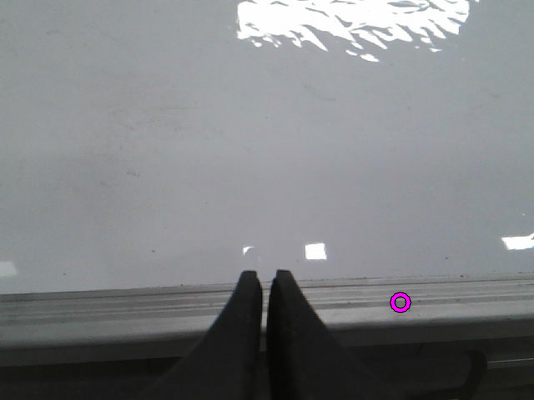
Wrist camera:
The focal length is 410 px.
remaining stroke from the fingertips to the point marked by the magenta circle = 5.2 centimeters.
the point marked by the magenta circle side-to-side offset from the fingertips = 5.9 centimeters right.
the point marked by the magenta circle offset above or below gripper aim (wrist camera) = 4.0 centimeters down.
